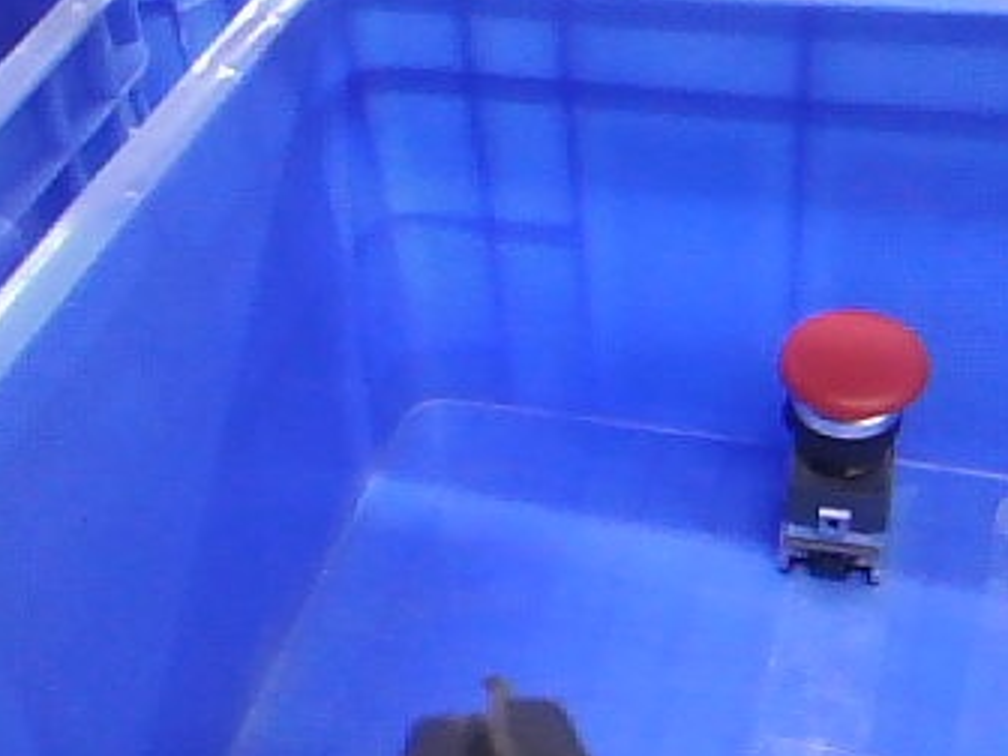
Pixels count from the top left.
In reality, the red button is 3.6 cm wide.
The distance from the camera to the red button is 36.7 cm.
